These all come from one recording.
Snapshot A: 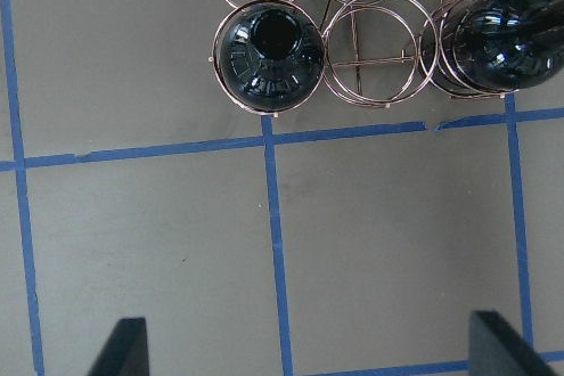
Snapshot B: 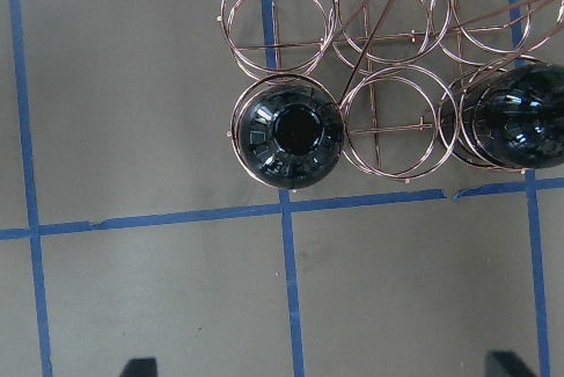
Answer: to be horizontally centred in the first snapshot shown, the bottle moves left.
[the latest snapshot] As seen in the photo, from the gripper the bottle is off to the right.
